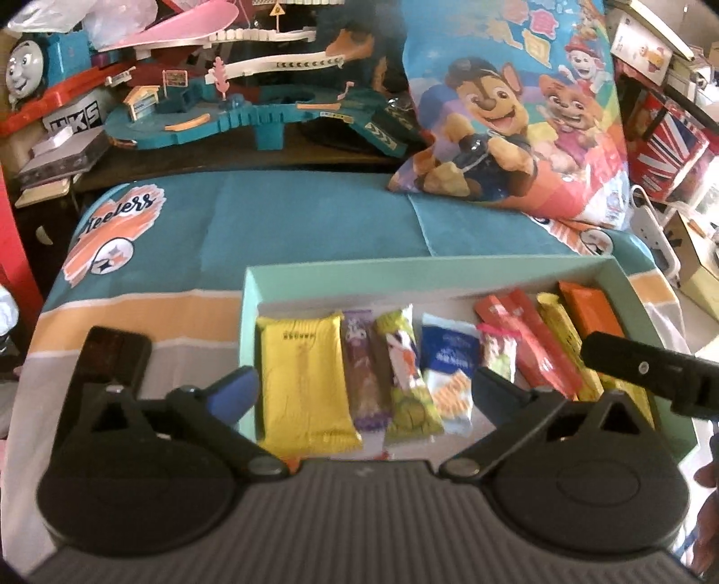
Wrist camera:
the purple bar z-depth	23.6 centimeters
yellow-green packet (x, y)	x=405, y=373
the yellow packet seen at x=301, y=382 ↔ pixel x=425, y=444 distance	10.0 centimeters
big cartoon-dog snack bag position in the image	x=508, y=112
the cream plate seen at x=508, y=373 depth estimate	not in frame
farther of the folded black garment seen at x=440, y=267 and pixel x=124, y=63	not visible
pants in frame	NO
